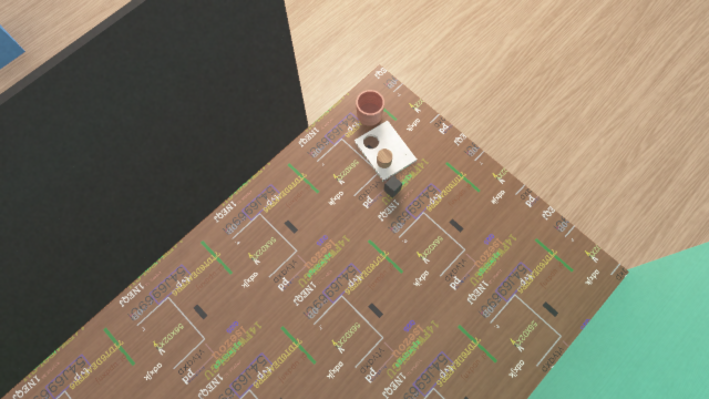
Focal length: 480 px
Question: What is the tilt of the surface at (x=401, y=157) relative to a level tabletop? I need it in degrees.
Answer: 1°

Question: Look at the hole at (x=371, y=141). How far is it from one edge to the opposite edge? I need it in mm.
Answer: 35 mm

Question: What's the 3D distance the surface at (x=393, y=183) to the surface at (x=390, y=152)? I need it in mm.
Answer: 70 mm

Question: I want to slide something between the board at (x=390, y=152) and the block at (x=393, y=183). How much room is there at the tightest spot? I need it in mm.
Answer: 11 mm

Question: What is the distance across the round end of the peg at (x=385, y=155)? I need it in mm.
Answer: 33 mm

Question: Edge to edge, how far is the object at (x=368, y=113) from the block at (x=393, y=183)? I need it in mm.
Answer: 136 mm

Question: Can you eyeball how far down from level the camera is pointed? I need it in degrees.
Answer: 71°

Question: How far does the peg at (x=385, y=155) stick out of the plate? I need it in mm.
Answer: 29 mm

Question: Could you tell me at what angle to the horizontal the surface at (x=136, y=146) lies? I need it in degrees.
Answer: 90°

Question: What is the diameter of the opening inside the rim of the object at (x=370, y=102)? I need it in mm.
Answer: 53 mm

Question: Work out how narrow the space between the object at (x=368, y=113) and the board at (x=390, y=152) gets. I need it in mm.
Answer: 9 mm

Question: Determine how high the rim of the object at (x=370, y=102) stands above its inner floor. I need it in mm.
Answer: 46 mm

